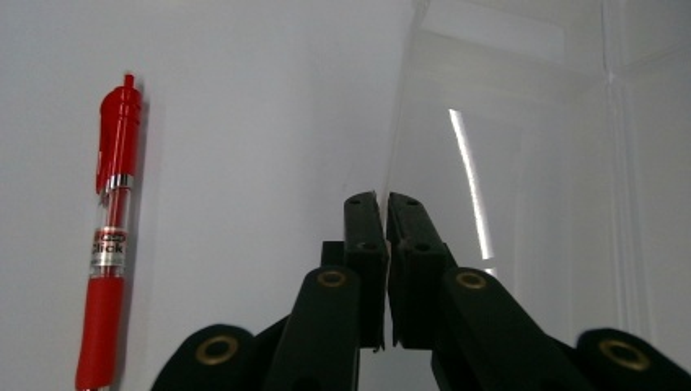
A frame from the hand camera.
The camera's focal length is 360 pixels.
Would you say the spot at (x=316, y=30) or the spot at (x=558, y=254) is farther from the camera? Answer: The spot at (x=316, y=30).
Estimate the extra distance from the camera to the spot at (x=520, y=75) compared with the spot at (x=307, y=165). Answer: 1.2in.
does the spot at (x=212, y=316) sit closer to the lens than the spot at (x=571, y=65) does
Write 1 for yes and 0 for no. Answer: 1
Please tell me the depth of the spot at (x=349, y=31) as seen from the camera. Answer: 8.1in.
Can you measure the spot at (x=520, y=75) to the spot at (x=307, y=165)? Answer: 5.4in.
